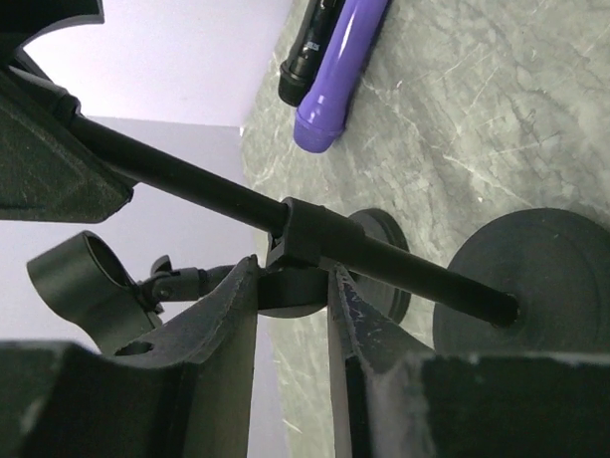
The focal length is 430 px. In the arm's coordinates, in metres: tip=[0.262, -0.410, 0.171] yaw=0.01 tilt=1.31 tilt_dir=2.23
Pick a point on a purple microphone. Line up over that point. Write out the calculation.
Purple microphone: pixel (323, 109)
Spot straight below the gripper: (304, 271)
Gap right in the image ≈ -0.233 m (measured in the arm's xy plane; from this camera angle, the point appears right of the landing spot)
Gap up in the image ≈ 0.122 m
Image right, in the arm's axes = (cos(yaw), sin(yaw)) = (cos(0.01), sin(0.01)) = (1.000, 0.010)
Image up, in the arm's axes = (-sin(yaw), cos(yaw)) = (-0.010, 1.000)
Move = gap right × image right + gap up × image up = -0.233 × (1.000, 0.010) + 0.122 × (-0.010, 1.000) = (-0.234, 0.120) m
Target = tip + move = (0.262, -0.410) + (-0.234, 0.120) = (0.028, -0.290) m
Distance to move = √((-0.234)² + 0.120²) = 0.263 m
Lined up before moving (within 0.02 m)? 0.263 ≥ 0.02, so no
